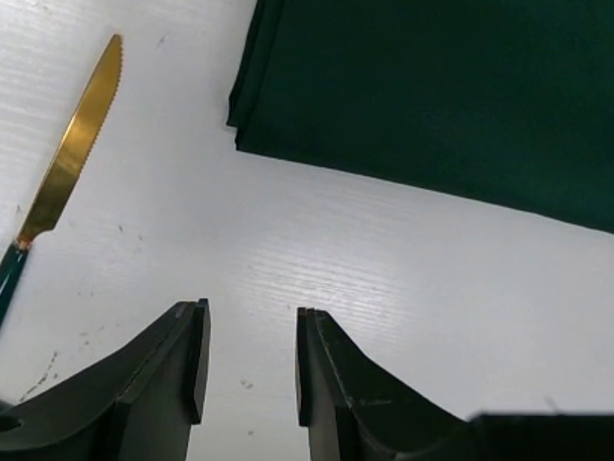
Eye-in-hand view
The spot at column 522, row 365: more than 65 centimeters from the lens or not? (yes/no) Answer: no
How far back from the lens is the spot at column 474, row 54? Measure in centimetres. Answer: 31.5
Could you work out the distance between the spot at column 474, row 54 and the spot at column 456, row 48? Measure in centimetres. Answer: 1.1
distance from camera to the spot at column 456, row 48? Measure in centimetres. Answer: 31.0
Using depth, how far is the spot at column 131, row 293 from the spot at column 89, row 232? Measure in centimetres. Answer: 4.3
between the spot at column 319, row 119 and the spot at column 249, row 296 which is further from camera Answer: spot at column 249, row 296
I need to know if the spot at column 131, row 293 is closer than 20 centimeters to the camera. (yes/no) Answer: no
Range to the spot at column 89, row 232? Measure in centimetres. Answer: 30.4
